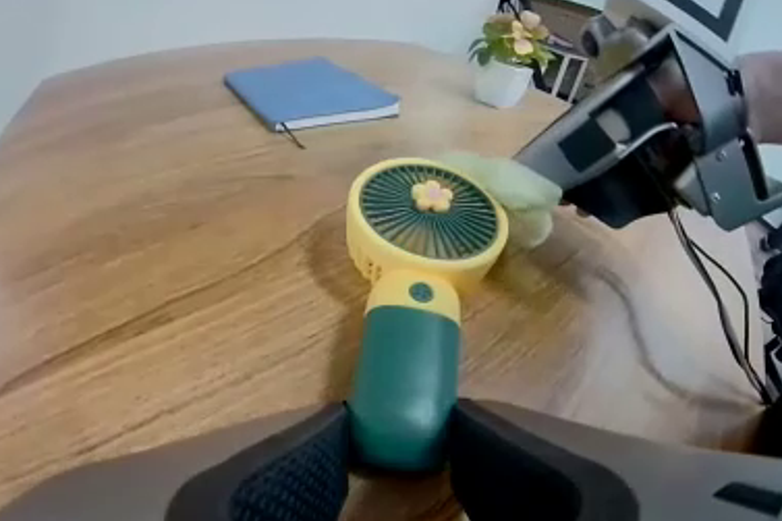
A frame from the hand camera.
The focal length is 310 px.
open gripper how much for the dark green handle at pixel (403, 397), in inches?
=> 1.3
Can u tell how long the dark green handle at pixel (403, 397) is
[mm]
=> 54
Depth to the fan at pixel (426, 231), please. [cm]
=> 12.6
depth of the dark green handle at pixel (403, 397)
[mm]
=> 96
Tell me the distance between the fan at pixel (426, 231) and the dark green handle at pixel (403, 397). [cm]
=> 6.4
